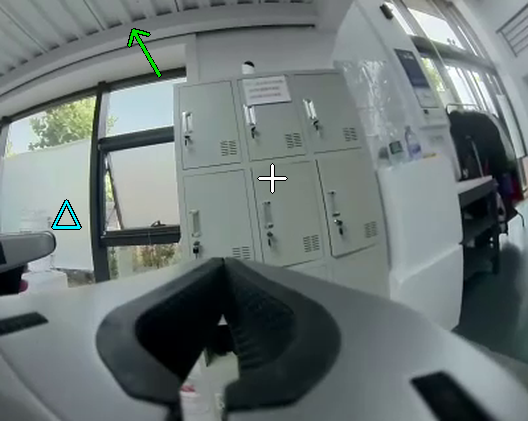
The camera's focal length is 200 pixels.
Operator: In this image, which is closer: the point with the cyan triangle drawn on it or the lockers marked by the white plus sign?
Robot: lockers marked by the white plus sign
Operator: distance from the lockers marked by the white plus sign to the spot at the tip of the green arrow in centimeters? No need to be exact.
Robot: 169
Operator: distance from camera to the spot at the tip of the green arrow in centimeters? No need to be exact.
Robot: 97
